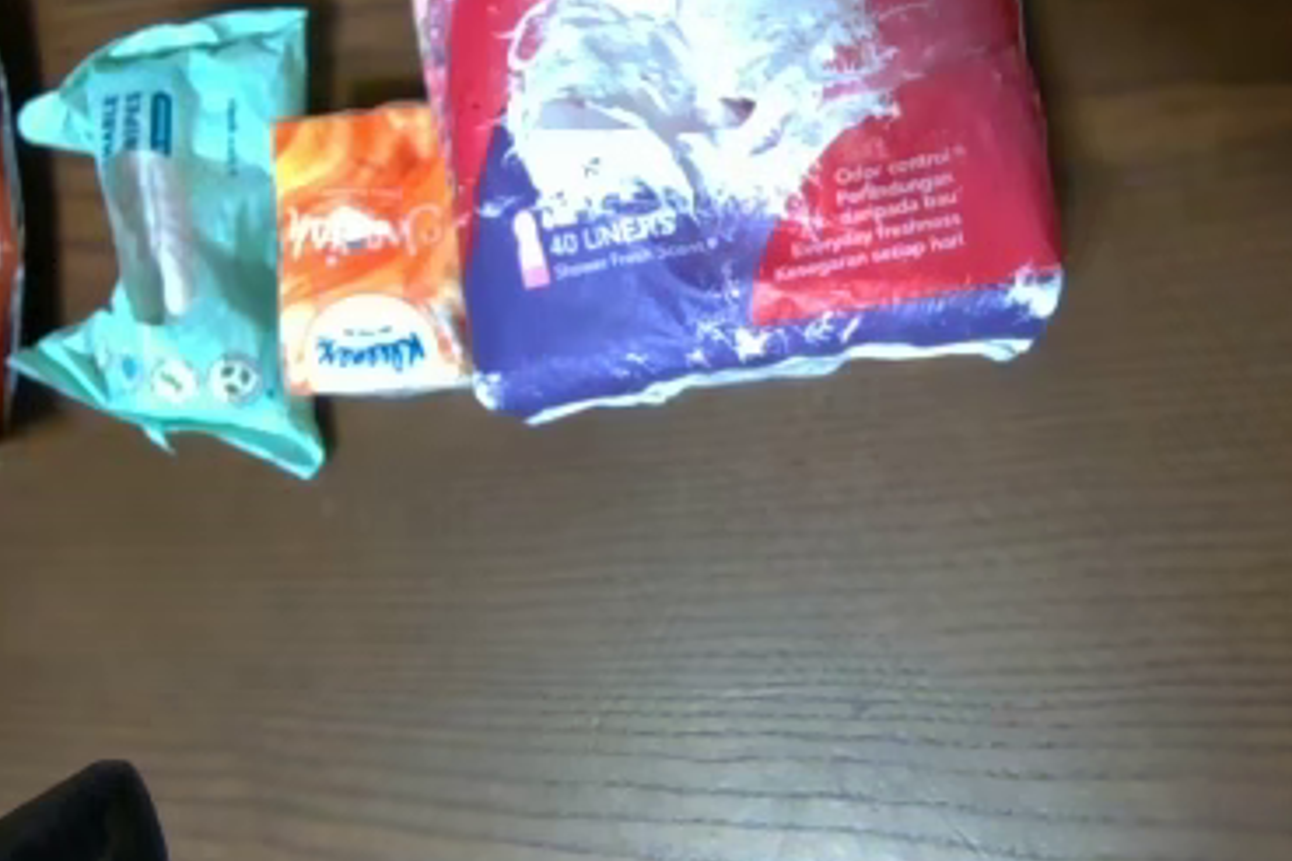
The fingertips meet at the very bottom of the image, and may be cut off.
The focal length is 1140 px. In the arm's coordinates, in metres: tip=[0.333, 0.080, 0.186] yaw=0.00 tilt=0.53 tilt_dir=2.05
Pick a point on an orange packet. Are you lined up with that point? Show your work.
Orange packet: pixel (365, 194)
Spot straight below the gripper: (905, 585)
Gap right in the picture ~ -0.131 m
Gap up in the picture ~ 0.097 m
Picture right, in the arm's axes = (cos(yaw), sin(yaw)) = (cos(0.00), sin(0.00)) = (1.000, 0.000)
Picture up, in the arm's axes = (-sin(yaw), cos(yaw)) = (0.000, 1.000)
Move = gap right * picture right + gap up * picture up = -0.131 * (1.000, 0.000) + 0.097 * (0.000, 1.000) = (-0.131, 0.097) m
New position = tip + move = (0.333, 0.080) + (-0.131, 0.097) = (0.202, 0.177) m
Distance to move = sqrt((-0.131)**2 + 0.097**2) = 0.163 m
Lined up (within 0.02 m)? 0.163 >= 0.02, so no
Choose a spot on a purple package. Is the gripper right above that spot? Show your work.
Purple package: pixel (730, 78)
Spot straight below the gripper: (905, 585)
Gap right in the picture ~ -0.029 m
Gap up in the picture ~ 0.109 m
Picture right, in the arm's axes = (cos(yaw), sin(yaw)) = (cos(0.00), sin(0.00)) = (1.000, 0.000)
Picture up, in the arm's axes = (-sin(yaw), cos(yaw)) = (0.000, 1.000)
Move = gap right * picture right + gap up * picture up = -0.029 * (1.000, 0.000) + 0.109 * (0.000, 1.000) = (-0.029, 0.109) m
New position = tip + move = (0.333, 0.080) + (-0.029, 0.109) = (0.304, 0.189) m
Distance to move = sqrt((-0.029)**2 + 0.109**2) = 0.113 m
Lined up (within 0.02 m)? 0.113 >= 0.02, so no
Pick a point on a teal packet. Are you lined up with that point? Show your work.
Teal packet: pixel (169, 106)
Spot straight below the gripper: (905, 585)
Gap right in the picture ~ -0.185 m
Gap up in the picture ~ 0.122 m
Picture right, in the arm's axes = (cos(yaw), sin(yaw)) = (cos(0.00), sin(0.00)) = (1.000, 0.000)
Picture up, in the arm's axes = (-sin(yaw), cos(yaw)) = (0.000, 1.000)
Move = gap right * picture right + gap up * picture up = -0.185 * (1.000, 0.000) + 0.122 * (0.000, 1.000) = (-0.185, 0.122) m
New position = tip + move = (0.333, 0.080) + (-0.185, 0.122) = (0.148, 0.202) m
Distance to move = sqrt((-0.185)**2 + 0.122**2) = 0.222 m
Lined up (within 0.02 m)? 0.222 >= 0.02, so no
